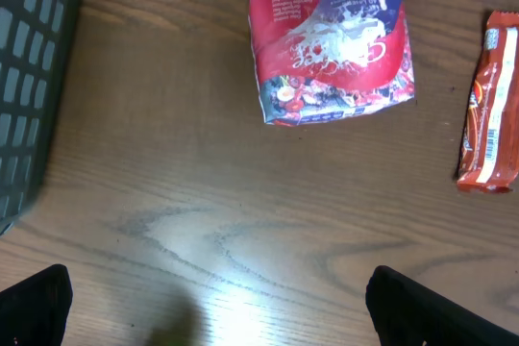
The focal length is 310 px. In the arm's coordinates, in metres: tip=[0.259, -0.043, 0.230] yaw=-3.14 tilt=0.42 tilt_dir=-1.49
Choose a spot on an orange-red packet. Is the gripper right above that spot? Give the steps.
Orange-red packet: pixel (488, 171)
Going straight down, the gripper lands at: (222, 196)
Offset right in the image ~ 0.269 m
Offset up in the image ~ 0.032 m
Image right, in the arm's axes = (cos(yaw), sin(yaw)) = (cos(-3.14), sin(-3.14)) = (-1.000, -0.002)
Image up, in the arm's axes = (-sin(yaw), cos(yaw)) = (0.002, -1.000)
Move = offset right * image right + offset up * image up = 0.269 * (-1.000, -0.002) + 0.032 * (0.002, -1.000) = (-0.269, -0.033) m
Goal = tip + move = (0.259, -0.043) + (-0.269, -0.033) = (-0.010, -0.076) m
Distance to move = sqrt((-0.269)**2 + (-0.033)**2) = 0.271 m
Lined up (within 0.02 m)? 0.271 >= 0.02, so no
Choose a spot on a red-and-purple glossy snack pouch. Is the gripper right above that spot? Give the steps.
Red-and-purple glossy snack pouch: pixel (333, 48)
Going straight down, the gripper lands at: (222, 196)
Offset right in the image ~ 0.092 m
Offset up in the image ~ 0.135 m
Image right, in the arm's axes = (cos(yaw), sin(yaw)) = (cos(-3.14), sin(-3.14)) = (-1.000, -0.002)
Image up, in the arm's axes = (-sin(yaw), cos(yaw)) = (0.002, -1.000)
Move = offset right * image right + offset up * image up = 0.092 * (-1.000, -0.002) + 0.135 * (0.002, -1.000) = (-0.092, -0.135) m
Goal = tip + move = (0.259, -0.043) + (-0.092, -0.135) = (0.167, -0.178) m
Distance to move = sqrt((-0.092)**2 + (-0.135)**2) = 0.163 m
Lined up (within 0.02 m)? 0.163 >= 0.02, so no
